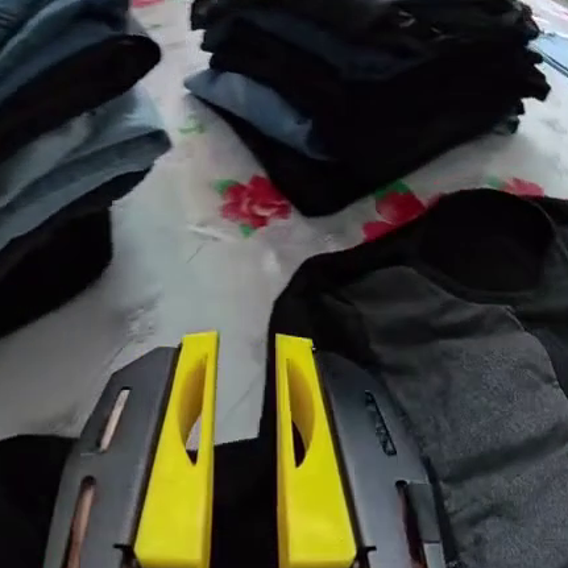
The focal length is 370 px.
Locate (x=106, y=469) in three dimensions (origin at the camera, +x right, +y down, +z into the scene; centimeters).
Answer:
(-3.8, 3.9, 6.7)

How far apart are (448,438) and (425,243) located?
0.204 metres

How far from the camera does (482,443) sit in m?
0.241

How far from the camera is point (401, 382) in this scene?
286mm

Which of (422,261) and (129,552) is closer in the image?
(129,552)

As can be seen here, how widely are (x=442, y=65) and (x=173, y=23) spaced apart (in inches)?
28.46

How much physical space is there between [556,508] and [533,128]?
0.589 meters

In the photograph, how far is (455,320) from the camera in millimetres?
315

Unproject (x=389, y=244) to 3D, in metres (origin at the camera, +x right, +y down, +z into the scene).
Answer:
(0.108, -0.042, 0.373)

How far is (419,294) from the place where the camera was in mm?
338

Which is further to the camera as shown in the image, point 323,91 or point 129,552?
point 323,91

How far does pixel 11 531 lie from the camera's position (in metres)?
0.187

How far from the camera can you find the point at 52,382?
295mm

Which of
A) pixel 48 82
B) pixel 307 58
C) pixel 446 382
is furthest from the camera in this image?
pixel 307 58

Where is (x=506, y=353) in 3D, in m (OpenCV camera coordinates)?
(0.192, 0.054, 0.283)

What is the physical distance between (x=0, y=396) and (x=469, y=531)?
43.0 cm

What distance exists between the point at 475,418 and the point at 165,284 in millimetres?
304

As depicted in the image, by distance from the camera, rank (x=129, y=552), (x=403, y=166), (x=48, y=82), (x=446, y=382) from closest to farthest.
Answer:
(x=129, y=552) < (x=48, y=82) < (x=446, y=382) < (x=403, y=166)

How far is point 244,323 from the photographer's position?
1.092 ft

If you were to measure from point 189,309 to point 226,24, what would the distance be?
368 millimetres

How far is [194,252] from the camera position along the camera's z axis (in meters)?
0.377

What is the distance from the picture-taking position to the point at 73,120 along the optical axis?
23.0 cm

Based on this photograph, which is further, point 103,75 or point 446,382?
point 446,382
